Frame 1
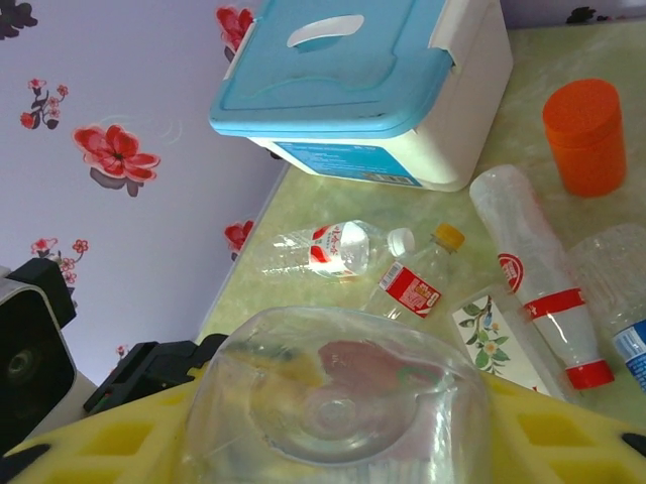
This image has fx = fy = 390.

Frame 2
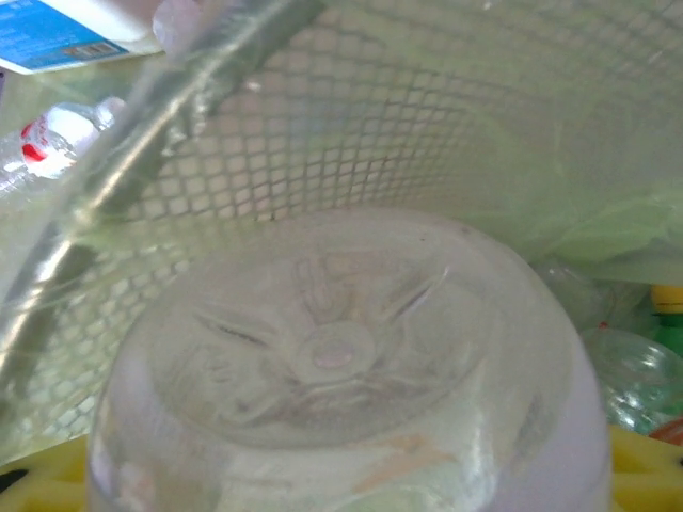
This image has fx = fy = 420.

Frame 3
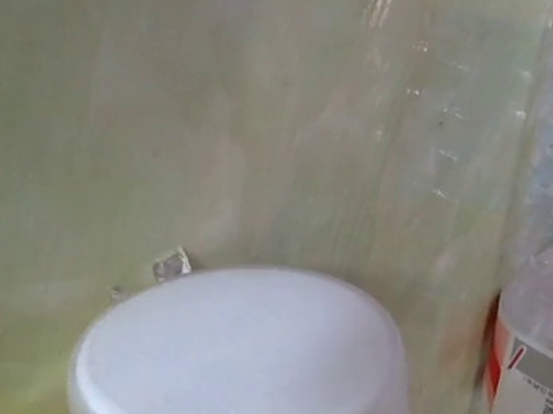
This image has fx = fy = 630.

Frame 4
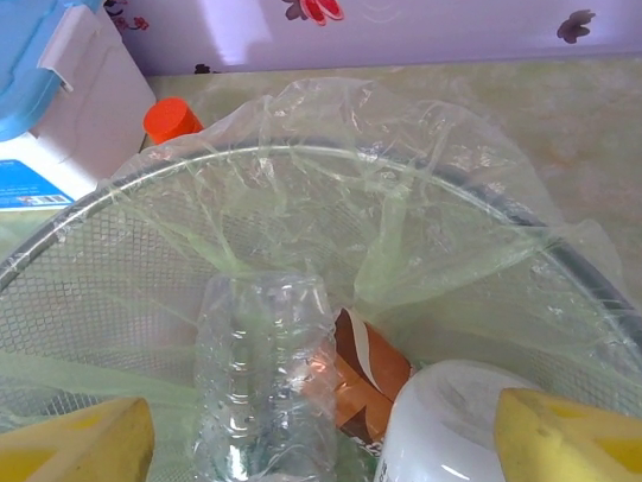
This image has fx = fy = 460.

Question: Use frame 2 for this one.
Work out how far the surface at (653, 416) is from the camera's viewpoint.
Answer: 24.9 cm

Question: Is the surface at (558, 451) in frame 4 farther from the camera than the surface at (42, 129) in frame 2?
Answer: no

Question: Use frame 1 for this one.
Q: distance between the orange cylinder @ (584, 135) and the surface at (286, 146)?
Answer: 34.0 cm

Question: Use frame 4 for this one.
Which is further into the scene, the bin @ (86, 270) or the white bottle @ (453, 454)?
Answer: the bin

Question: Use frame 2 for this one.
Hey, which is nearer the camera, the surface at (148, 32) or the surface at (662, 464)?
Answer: the surface at (662, 464)

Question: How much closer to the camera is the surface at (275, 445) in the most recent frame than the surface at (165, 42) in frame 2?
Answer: 18.1 cm

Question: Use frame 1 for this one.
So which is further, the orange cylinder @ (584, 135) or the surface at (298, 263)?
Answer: the surface at (298, 263)

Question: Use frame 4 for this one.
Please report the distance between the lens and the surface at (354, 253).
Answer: 22.0 cm

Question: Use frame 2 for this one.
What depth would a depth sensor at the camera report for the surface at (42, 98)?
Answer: 53.7 cm

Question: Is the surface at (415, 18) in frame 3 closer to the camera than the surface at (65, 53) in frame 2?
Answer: yes

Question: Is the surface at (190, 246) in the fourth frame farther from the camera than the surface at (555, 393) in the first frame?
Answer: no

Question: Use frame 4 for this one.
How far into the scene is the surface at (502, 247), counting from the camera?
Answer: 14.7 cm

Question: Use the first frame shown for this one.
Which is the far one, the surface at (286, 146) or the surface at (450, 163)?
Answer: the surface at (286, 146)

